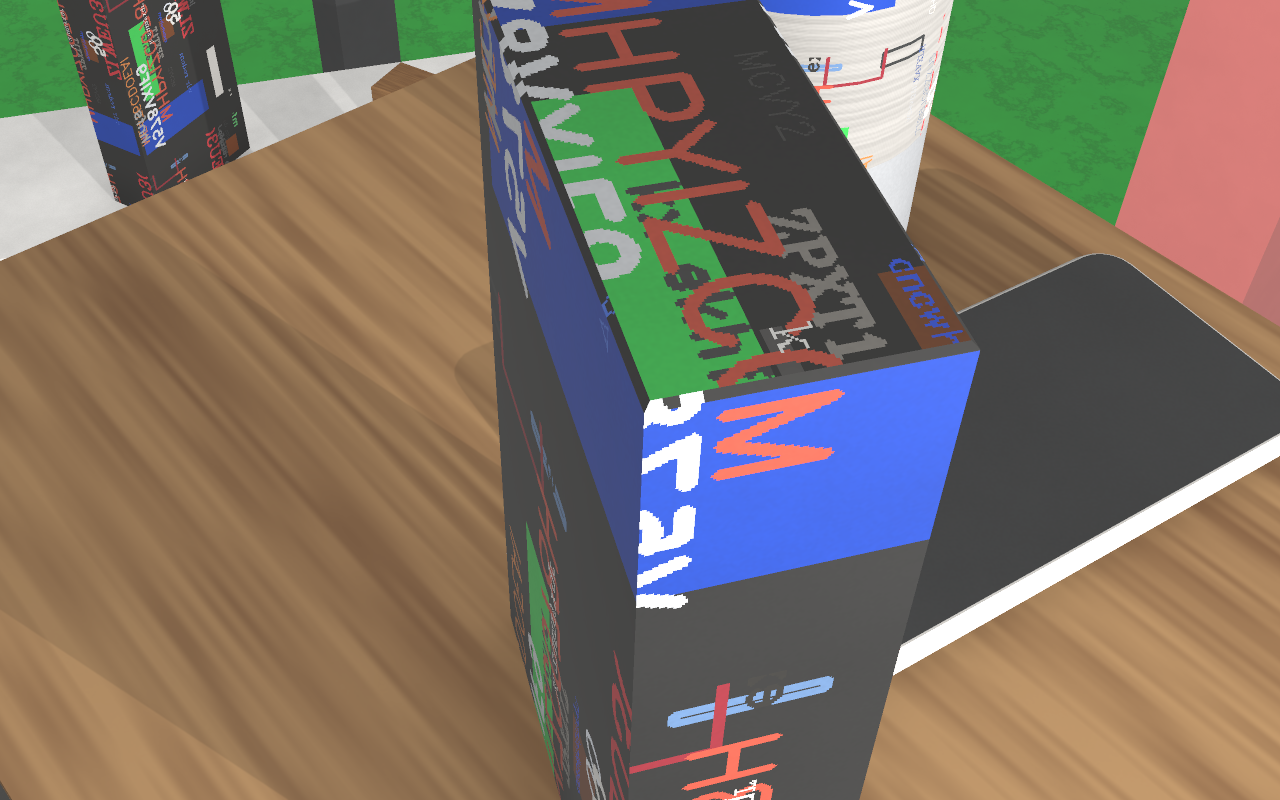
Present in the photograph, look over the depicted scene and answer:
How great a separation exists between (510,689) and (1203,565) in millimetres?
154

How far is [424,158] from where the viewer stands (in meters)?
0.42

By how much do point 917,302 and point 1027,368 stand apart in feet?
0.69

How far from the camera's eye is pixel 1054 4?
2640 millimetres

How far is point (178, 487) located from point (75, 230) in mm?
100

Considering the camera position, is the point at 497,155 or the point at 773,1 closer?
the point at 497,155

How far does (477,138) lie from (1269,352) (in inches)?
8.75

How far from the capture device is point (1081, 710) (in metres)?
0.30

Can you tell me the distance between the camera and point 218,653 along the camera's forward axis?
301 mm

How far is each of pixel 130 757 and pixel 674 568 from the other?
0.17 m

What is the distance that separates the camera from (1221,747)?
292mm

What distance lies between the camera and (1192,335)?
363 mm

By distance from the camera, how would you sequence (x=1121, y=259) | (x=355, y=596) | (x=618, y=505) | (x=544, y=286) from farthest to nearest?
(x=1121, y=259)
(x=355, y=596)
(x=544, y=286)
(x=618, y=505)

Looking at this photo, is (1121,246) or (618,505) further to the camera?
(1121,246)

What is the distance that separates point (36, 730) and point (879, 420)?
205 millimetres

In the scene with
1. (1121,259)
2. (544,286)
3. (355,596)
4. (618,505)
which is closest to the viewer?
(618,505)

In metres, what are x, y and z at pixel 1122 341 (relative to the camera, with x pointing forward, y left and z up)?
(0.361, -0.118, 0.014)

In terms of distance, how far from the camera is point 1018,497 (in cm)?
32.5

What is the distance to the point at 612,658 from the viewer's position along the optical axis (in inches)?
7.45

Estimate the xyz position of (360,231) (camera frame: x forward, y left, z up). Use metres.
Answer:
(0.395, 0.075, 0.045)

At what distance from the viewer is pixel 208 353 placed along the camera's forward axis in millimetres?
361

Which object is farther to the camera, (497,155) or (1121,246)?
(1121,246)

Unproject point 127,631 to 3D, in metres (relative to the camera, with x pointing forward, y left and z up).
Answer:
(0.304, 0.106, -0.048)
